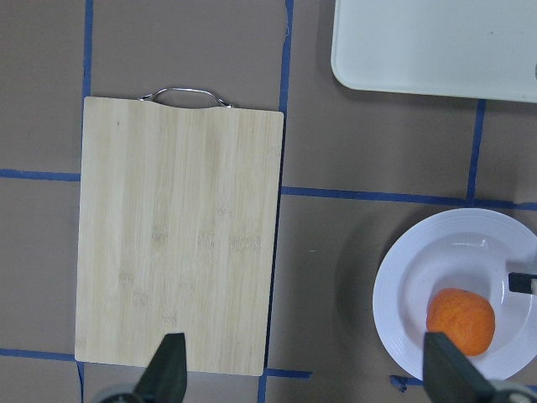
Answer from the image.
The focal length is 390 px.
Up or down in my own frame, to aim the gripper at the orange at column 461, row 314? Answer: To aim directly at the orange at column 461, row 314, the end effector must shift, in its own frame, down.
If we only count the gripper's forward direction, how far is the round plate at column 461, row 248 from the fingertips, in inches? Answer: Along the gripper's pointing direction, the round plate at column 461, row 248 lies ahead of the fingertips by 12.5 in.
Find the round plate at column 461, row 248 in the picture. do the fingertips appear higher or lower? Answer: The fingertips are lower in the picture.
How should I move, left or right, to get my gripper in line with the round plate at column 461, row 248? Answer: To reach the round plate at column 461, row 248, the hand has to go right.
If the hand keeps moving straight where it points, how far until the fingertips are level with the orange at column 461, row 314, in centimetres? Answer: The approach depth from the fingertips to the orange at column 461, row 314 is about 26.6 cm.
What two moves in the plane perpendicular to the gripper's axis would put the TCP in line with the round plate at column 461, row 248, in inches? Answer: The in-plane displacement from the gripper axis to the round plate at column 461, row 248 amounts to 8.8 in to the right and 1.3 in down.
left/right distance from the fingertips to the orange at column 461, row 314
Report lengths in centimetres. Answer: The horizontal offset in the image from the tool tip to the orange at column 461, row 314 is 20.2 cm to the right.
